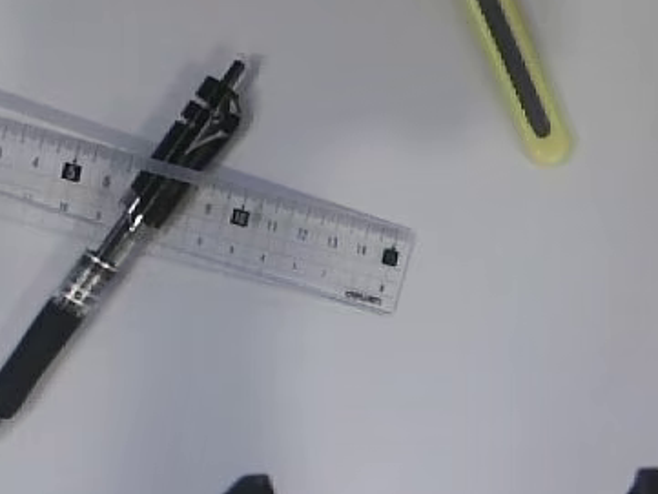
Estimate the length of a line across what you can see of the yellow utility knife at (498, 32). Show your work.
True size ≈ 1.6 cm
Edges: (479, 40), (523, 23)
Apparent size = √((523 - 479)² + (40 - 23)²) = 47 px
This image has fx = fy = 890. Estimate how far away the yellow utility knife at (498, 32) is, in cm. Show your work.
Depth = focal length · true size / apparent size = 890 · 1.6 / 47 = 30.3 cm
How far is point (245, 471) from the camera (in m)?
0.298
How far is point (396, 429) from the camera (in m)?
0.304
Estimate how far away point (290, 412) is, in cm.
29.8
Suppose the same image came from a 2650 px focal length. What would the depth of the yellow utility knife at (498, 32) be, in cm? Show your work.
Depth = focal length · true size / apparent size = 2650 · 1.6 / 47 = 90.2 cm
